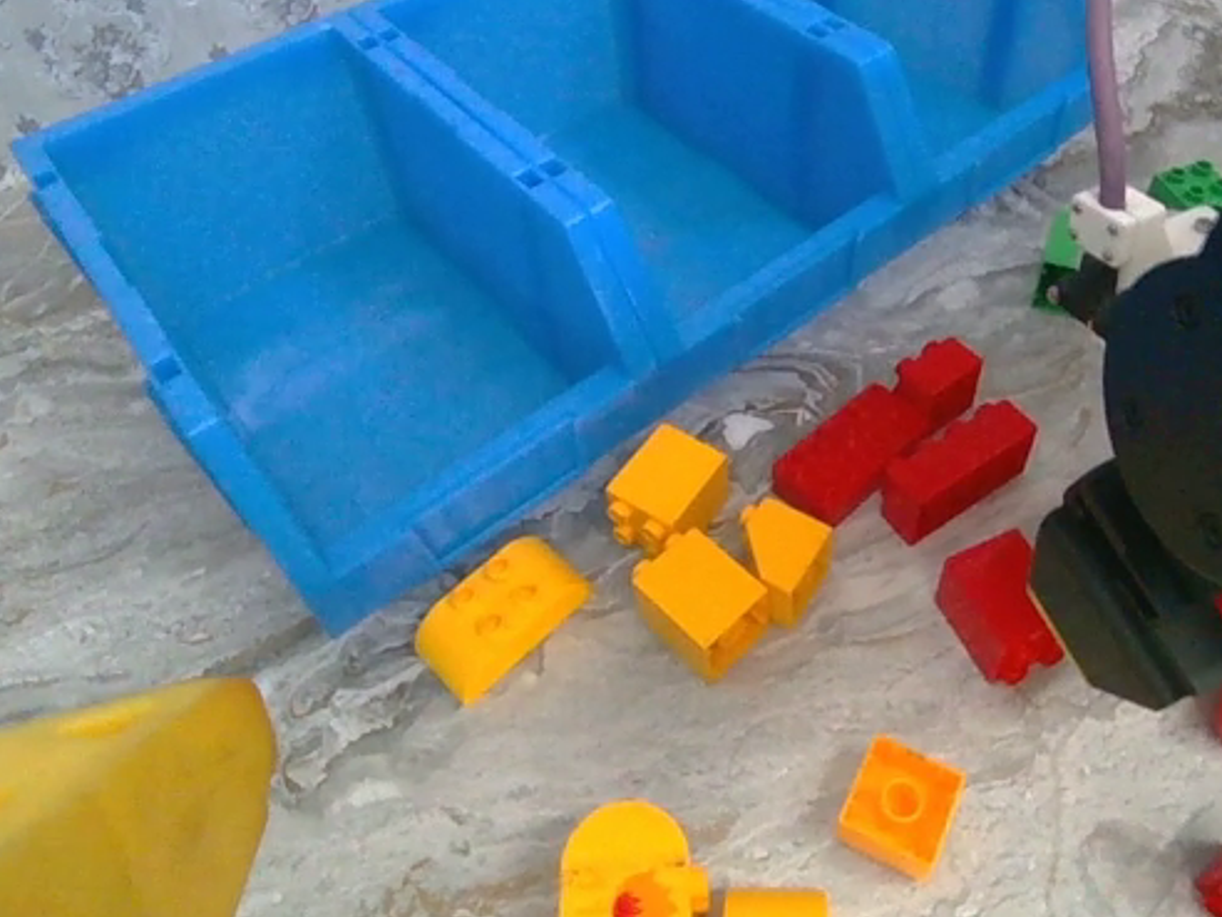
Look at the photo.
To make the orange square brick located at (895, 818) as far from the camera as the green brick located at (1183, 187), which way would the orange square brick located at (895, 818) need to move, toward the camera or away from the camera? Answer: away from the camera
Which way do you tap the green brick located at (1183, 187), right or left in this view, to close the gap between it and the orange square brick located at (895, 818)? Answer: left
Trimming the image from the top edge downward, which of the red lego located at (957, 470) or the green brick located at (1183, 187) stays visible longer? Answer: the red lego
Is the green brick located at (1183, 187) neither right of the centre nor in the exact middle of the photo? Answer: no
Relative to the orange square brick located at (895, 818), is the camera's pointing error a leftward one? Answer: yes
